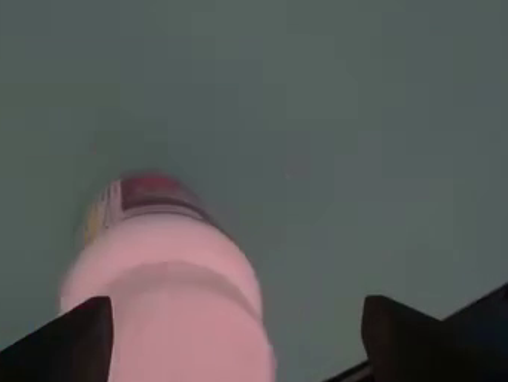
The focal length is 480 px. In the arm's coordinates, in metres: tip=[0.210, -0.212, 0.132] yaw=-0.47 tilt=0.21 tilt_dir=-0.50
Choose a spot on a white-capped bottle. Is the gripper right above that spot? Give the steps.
White-capped bottle: pixel (168, 342)
Where the gripper would land: (222, 289)
Gap right in the picture ≈ -0.016 m
Gap up in the picture ≈ -0.011 m
Picture right, in the arm's axes = (cos(yaw), sin(yaw)) = (cos(-0.47), sin(-0.47)) = (0.892, -0.453)
Picture up, in the arm's axes = (-sin(yaw), cos(yaw)) = (0.453, 0.892)
Move = gap right × picture right + gap up × picture up = -0.016 × (0.892, -0.453) + (-0.011) × (0.453, 0.892) = (-0.019, -0.003) m
New position = tip + move = (0.210, -0.212) + (-0.019, -0.003) = (0.191, -0.215) m
Distance to move = √((-0.019)² + (-0.003)²) = 0.019 m
Lined up (within 0.02 m)? 0.019 < 0.02, so yes
